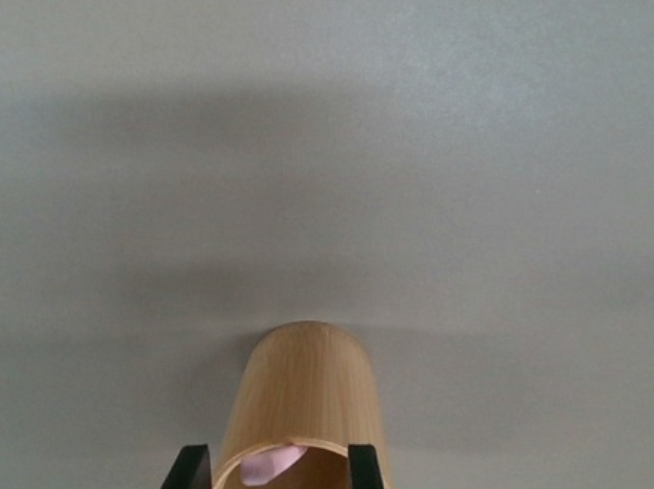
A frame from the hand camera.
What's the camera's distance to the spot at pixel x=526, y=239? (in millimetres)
About 342 millimetres.
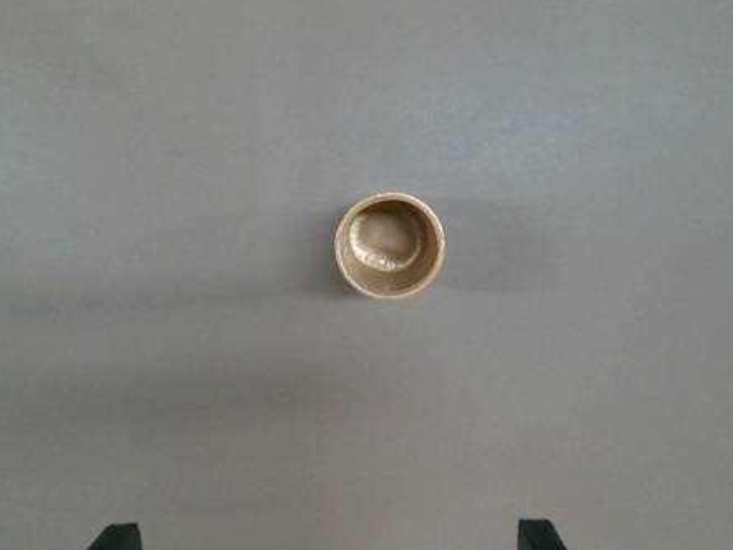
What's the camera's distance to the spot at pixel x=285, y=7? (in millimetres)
About 584 millimetres.
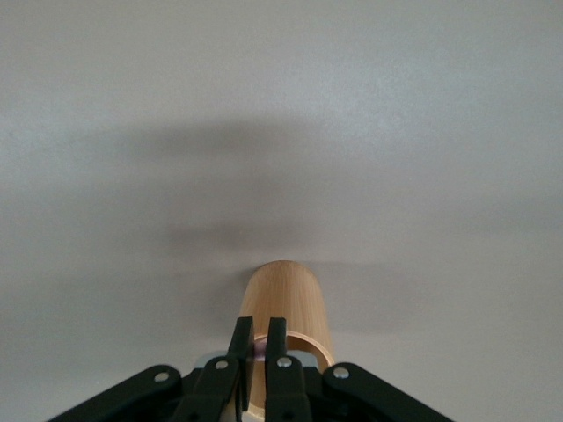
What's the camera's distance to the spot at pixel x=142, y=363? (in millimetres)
About 400 millimetres.
